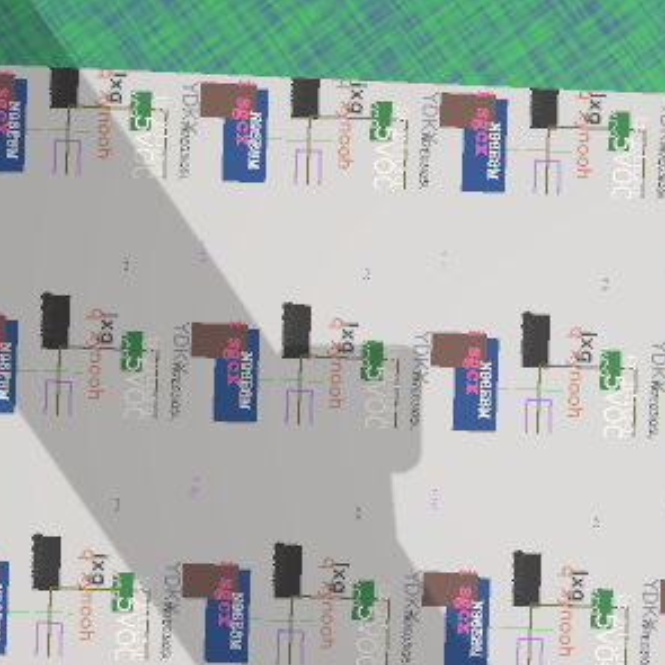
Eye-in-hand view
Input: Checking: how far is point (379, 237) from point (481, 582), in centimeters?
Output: 8.7
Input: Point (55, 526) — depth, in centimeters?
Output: 22.4
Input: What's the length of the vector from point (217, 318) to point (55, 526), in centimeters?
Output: 6.4
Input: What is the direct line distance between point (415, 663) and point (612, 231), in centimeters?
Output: 11.6
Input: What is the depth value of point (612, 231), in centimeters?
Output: 23.7
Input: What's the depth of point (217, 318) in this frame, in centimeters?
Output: 23.2
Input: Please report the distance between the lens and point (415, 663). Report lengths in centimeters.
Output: 22.3
